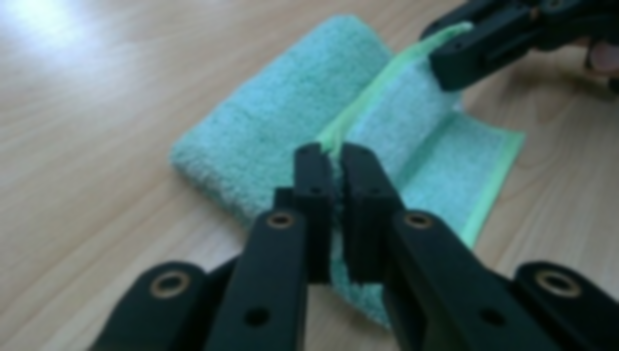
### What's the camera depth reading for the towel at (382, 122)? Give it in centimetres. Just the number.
12.0

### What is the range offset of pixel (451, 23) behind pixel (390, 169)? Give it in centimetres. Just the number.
2.4

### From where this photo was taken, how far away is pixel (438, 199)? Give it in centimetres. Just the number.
15.2

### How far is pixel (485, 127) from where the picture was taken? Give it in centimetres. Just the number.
18.2

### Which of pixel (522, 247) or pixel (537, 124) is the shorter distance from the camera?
pixel (522, 247)

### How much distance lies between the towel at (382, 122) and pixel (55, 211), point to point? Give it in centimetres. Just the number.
14.4

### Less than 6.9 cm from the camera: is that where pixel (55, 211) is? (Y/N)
N

